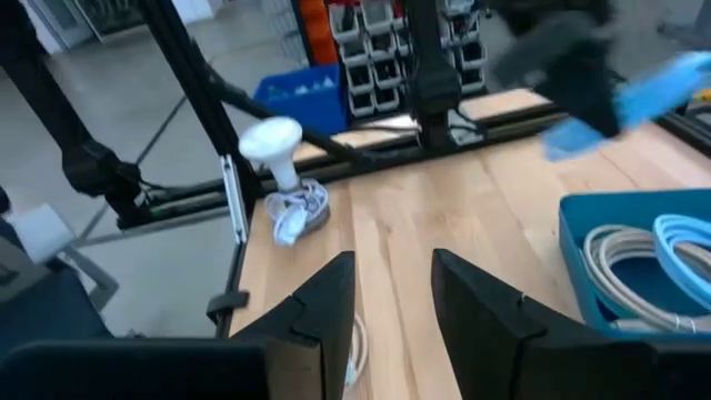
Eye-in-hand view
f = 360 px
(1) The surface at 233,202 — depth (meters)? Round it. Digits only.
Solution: 0.62
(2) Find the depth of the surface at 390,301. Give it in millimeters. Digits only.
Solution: 465
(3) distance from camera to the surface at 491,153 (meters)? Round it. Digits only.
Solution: 0.65
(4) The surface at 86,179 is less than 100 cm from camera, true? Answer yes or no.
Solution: Yes
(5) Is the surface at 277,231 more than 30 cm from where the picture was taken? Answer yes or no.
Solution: Yes
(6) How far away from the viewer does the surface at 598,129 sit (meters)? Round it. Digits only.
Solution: 0.28
